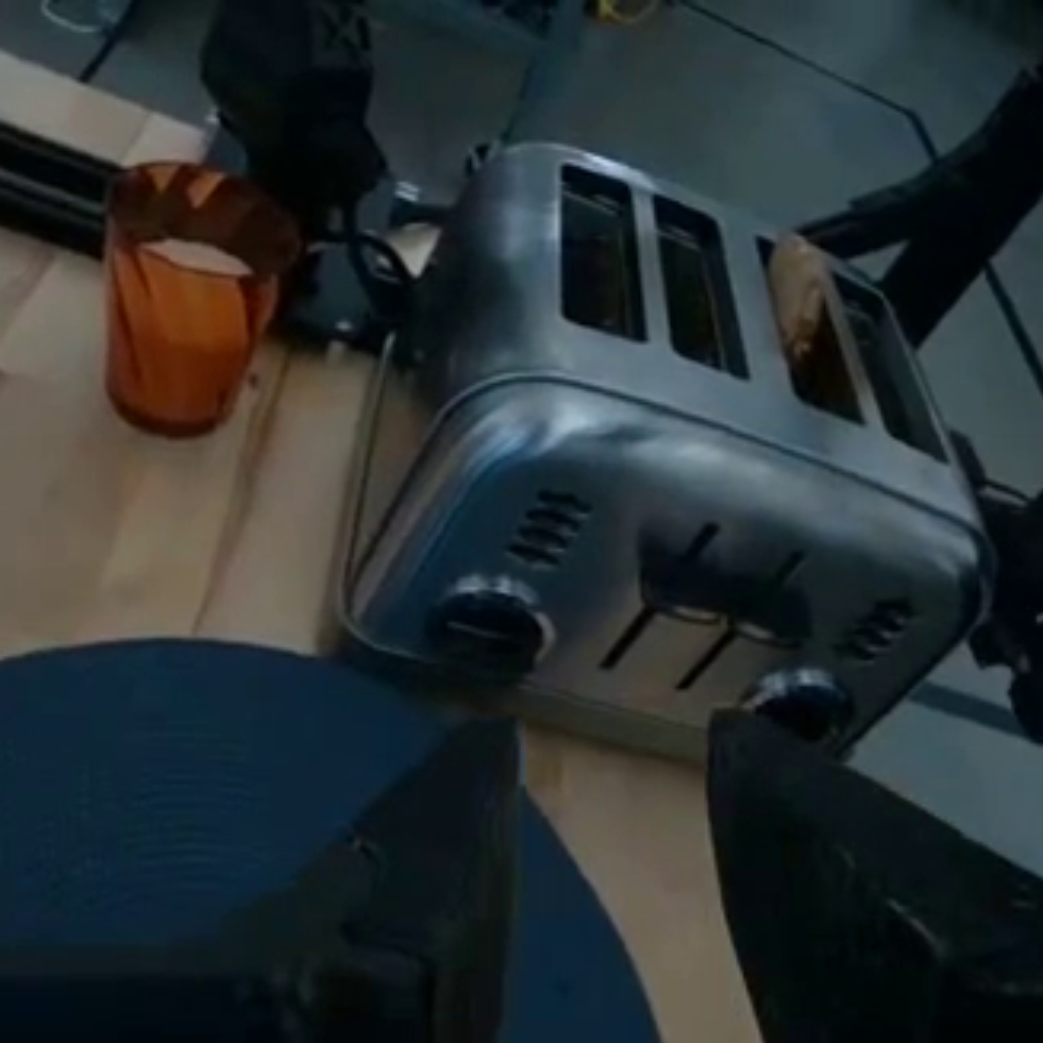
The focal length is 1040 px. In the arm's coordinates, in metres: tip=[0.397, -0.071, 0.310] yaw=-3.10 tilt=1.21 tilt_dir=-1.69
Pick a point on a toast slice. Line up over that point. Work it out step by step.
Toast slice: pixel (805, 304)
Spot straight below the gripper: below the picture
Error right in the picture ≈ 0.162 m
Error up in the picture ≈ 0.375 m
Picture right, in the arm's axes = (cos(yaw), sin(yaw)) = (cos(-3.10), sin(-3.10)) = (-0.999, -0.042)
Picture up, in the arm's axes = (-sin(yaw), cos(yaw)) = (0.042, -0.999)
Move = error right × picture right + error up × picture up = 0.162 × (-0.999, -0.042) + 0.375 × (0.042, -0.999) = (-0.146, -0.381) m
Goal = tip + move = (0.397, -0.071) + (-0.146, -0.381) = (0.251, -0.452) m
Length of the move = √((-0.146)² + (-0.381)²) = 0.408 m
Already lined up (within 0.02 m)? 0.408 ≥ 0.02, so no
